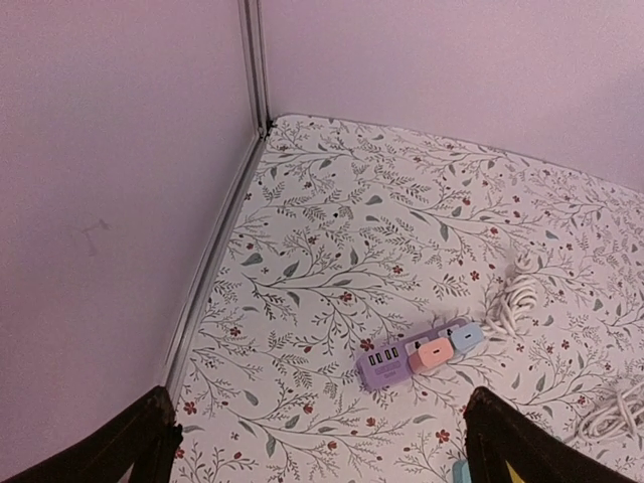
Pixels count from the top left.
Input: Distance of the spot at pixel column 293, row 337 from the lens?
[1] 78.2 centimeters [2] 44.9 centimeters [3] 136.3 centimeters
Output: [2] 44.9 centimeters
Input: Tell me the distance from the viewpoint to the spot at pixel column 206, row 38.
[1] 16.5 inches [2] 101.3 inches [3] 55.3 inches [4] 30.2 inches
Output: [1] 16.5 inches
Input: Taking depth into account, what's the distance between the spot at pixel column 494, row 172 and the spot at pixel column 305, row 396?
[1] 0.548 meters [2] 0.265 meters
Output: [1] 0.548 meters
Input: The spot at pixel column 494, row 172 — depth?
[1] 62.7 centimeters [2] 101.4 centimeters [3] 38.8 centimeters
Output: [1] 62.7 centimeters
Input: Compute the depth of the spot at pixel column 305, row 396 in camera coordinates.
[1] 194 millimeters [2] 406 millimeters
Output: [2] 406 millimeters
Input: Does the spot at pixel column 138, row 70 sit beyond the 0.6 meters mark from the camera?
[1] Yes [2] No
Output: [2] No
